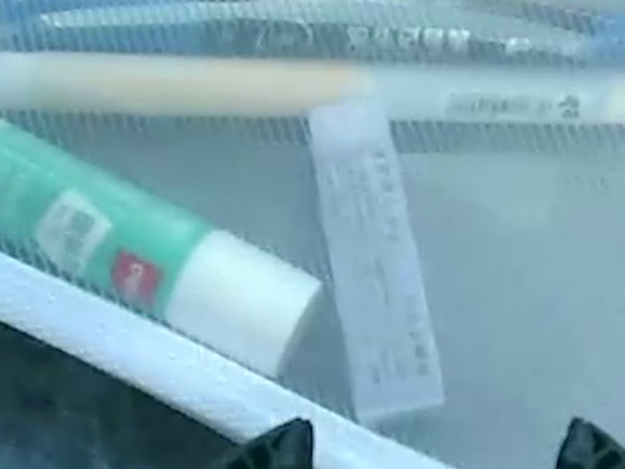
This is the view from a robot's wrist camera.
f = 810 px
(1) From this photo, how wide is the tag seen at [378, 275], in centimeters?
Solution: The tag seen at [378, 275] has a width of 1.8cm.
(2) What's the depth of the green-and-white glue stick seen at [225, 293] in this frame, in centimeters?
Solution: The camera sees the green-and-white glue stick seen at [225, 293] at a depth of 14.2cm.
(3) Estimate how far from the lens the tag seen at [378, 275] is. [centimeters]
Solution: The range from the camera to the tag seen at [378, 275] is 16.4cm.
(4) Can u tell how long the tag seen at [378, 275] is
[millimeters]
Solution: The longest side of the tag seen at [378, 275] is approximately 67mm.
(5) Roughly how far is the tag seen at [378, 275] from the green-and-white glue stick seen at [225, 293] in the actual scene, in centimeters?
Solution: Going straight from the tag seen at [378, 275] to the green-and-white glue stick seen at [225, 293] covers 3.5cm.
